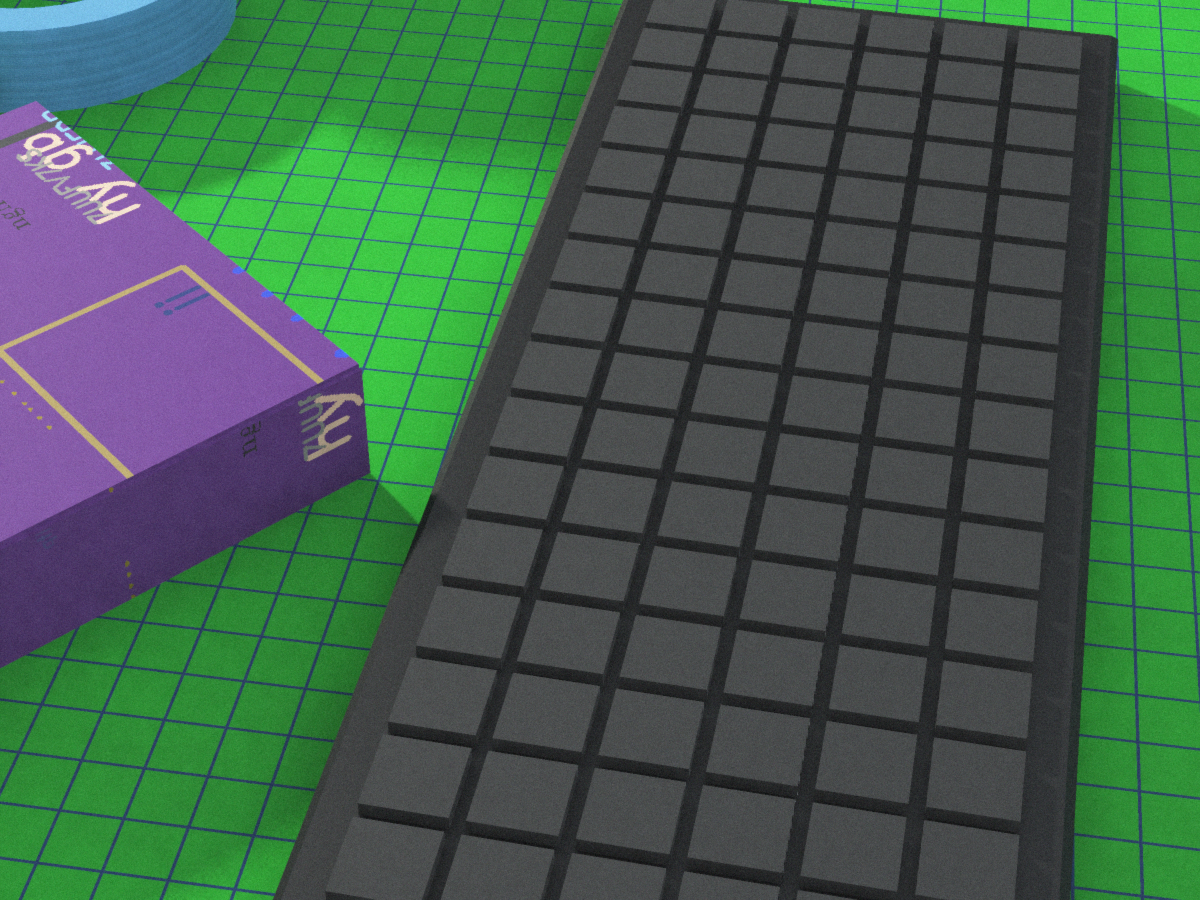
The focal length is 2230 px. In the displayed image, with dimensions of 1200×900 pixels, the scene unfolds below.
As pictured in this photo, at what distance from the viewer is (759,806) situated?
381 millimetres

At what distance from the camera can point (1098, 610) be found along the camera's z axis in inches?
17.35

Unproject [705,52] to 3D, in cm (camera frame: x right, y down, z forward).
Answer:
(2.7, -10.2, 57.2)

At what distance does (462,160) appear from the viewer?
0.56 meters

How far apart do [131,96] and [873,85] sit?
192mm

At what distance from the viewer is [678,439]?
45.7 cm

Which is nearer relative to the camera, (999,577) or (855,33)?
(999,577)

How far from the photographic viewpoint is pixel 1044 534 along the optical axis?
17.19 inches

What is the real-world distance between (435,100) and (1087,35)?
0.17m

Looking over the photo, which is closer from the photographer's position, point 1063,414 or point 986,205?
point 1063,414

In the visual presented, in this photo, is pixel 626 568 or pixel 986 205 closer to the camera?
pixel 626 568

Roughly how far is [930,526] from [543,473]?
0.08m

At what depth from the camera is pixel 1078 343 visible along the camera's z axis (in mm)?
482

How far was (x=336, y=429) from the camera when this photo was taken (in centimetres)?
45.6

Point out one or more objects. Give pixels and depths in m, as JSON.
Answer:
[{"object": "keyboard", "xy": [761, 489], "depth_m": 0.446}]

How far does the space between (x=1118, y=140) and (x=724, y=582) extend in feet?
0.69

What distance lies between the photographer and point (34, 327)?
1.510ft

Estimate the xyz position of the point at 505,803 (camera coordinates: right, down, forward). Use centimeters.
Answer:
(-1.6, 6.0, 38.1)
